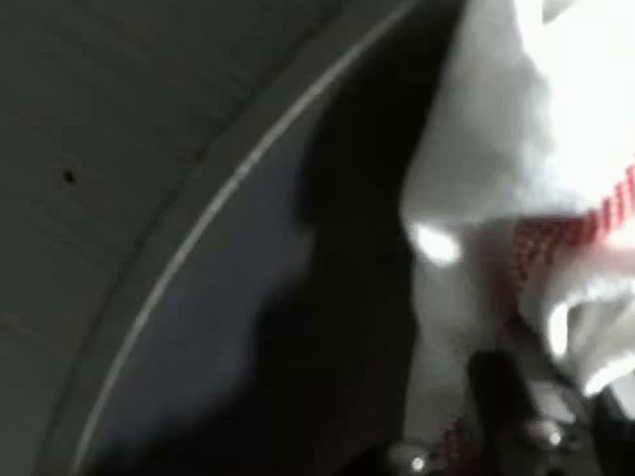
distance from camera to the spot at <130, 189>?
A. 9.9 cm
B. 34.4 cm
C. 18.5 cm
C. 18.5 cm
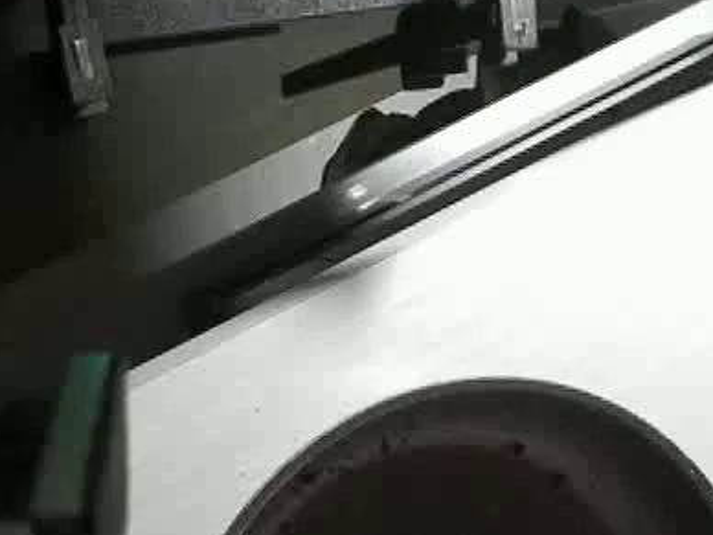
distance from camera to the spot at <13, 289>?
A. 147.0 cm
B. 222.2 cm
A. 147.0 cm
